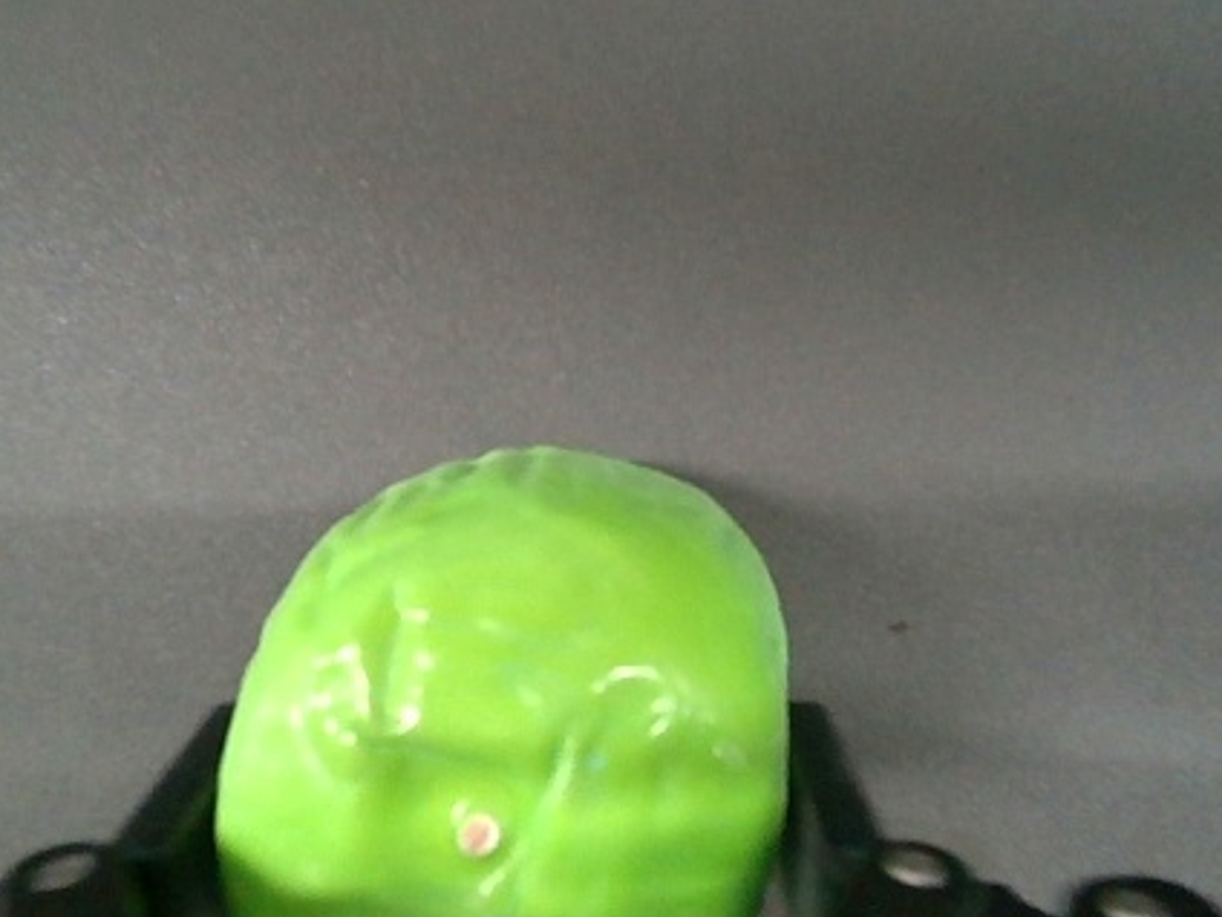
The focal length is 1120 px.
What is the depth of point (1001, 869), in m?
0.171
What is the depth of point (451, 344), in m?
0.178
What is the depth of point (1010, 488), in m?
0.173
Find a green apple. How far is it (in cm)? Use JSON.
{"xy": [500, 811], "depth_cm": 11.1}
